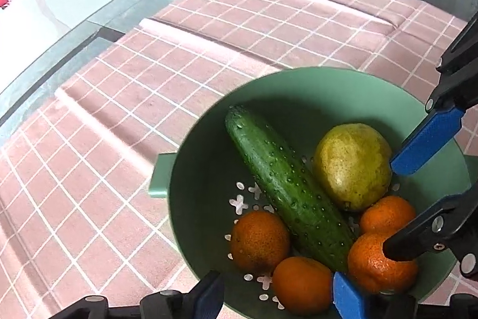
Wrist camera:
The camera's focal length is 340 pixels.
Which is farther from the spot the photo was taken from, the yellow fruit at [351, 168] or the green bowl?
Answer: green bowl
